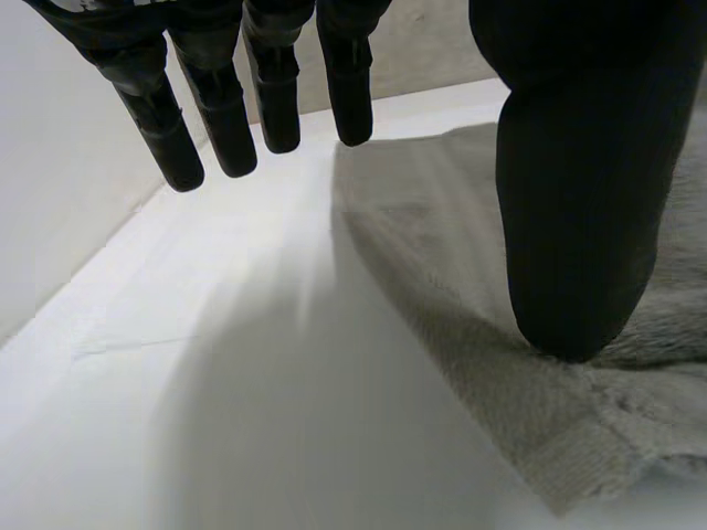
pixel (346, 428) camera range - 0.211 metres
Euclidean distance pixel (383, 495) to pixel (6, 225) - 0.352 metres
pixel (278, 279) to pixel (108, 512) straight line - 0.162 metres
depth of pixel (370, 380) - 0.230 metres
